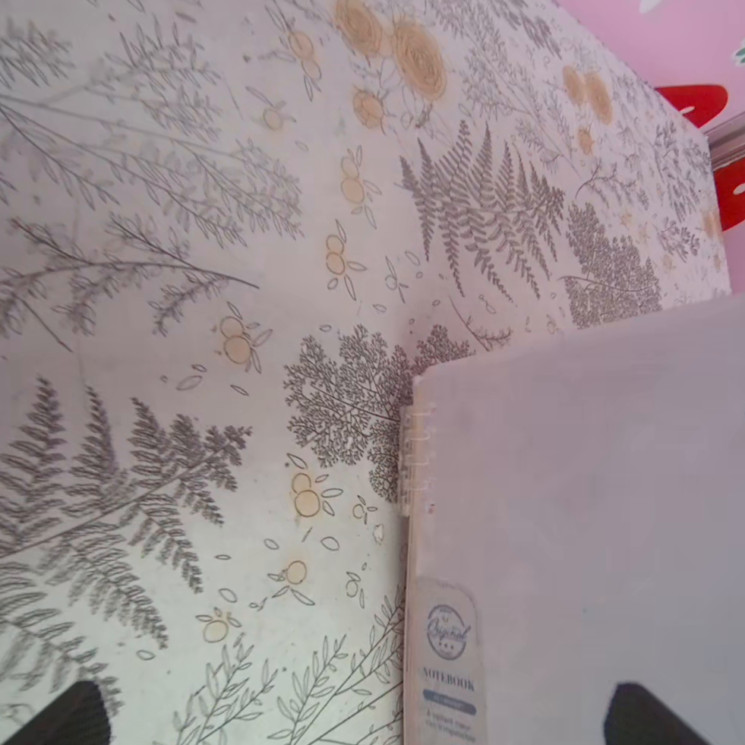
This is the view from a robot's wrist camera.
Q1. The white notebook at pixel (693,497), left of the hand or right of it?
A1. right

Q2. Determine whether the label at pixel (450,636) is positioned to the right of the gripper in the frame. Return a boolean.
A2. True

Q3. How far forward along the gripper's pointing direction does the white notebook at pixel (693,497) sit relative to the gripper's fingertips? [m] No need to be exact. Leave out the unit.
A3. 0.05

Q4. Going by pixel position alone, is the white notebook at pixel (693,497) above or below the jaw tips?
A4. Above

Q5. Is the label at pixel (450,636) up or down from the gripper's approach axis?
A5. down

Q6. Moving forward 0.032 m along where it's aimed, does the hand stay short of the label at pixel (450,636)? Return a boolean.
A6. True

